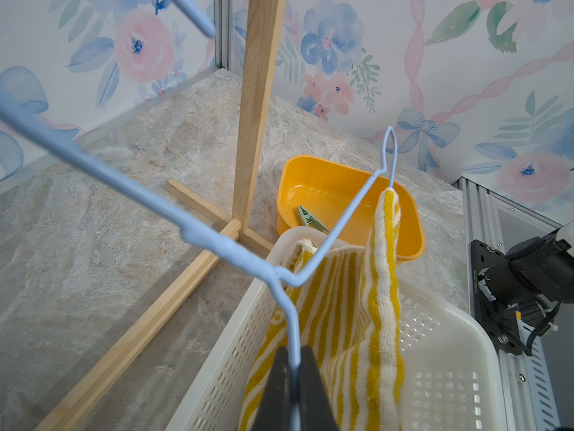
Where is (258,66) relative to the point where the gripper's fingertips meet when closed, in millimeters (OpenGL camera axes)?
(-27, 167, -108)

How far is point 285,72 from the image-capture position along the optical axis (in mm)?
677

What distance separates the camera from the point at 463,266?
1.511ft

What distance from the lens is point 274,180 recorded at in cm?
48.1

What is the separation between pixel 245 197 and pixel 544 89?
62.4cm

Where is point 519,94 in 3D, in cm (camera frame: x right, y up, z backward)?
(48.3, 23.5, -48.6)

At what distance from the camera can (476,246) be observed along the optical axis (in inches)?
18.88

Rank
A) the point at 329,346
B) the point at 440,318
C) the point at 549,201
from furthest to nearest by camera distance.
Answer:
the point at 549,201 → the point at 440,318 → the point at 329,346

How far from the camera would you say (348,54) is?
0.578 meters

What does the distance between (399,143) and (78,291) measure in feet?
2.371

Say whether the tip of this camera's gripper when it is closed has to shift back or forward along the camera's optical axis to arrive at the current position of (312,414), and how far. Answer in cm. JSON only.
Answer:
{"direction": "back", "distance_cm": 3.2}

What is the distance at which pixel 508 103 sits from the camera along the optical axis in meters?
0.504

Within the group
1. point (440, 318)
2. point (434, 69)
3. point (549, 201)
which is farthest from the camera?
point (549, 201)

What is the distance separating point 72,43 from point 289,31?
440 mm

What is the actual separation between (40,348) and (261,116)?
0.324 meters

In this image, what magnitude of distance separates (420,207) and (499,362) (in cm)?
29.1

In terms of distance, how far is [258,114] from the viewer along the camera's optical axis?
0.754 ft

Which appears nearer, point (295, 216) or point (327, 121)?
point (295, 216)

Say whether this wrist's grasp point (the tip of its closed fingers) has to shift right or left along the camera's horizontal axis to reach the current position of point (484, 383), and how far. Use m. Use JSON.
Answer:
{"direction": "right", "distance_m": 0.198}

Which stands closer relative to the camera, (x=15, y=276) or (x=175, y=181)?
(x=15, y=276)

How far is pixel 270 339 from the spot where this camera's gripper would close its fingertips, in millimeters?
181

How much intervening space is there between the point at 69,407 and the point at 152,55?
568 mm

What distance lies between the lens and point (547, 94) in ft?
1.539

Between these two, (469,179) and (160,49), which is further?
(469,179)

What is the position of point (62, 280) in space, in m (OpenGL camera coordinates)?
(-0.273, -0.074, -0.302)

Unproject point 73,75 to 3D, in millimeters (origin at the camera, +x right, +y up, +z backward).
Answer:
(-345, 212, -405)

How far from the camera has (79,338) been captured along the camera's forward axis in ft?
0.895
